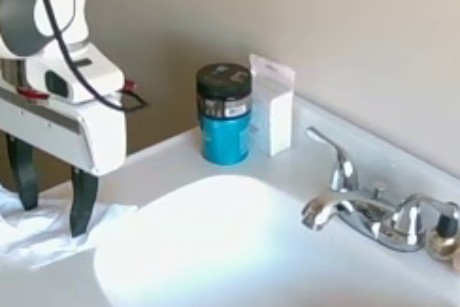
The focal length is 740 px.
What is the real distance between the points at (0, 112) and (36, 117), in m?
0.065
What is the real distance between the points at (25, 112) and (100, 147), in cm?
11.6
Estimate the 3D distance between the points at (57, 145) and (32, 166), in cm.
9.6
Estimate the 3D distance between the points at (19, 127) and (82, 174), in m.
0.095
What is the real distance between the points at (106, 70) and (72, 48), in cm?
3.9
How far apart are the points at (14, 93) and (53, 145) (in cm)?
7.7
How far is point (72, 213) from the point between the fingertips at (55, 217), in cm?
5.3
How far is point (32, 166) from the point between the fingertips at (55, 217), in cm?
6.4
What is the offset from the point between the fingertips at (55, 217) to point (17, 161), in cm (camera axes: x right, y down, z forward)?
-4.0, -6.5, -1.0
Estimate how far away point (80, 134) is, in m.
0.745
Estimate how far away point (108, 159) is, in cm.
74.8
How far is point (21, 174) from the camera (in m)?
0.848
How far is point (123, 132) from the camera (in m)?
0.756
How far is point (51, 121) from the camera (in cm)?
76.7
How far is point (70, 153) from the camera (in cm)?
76.4
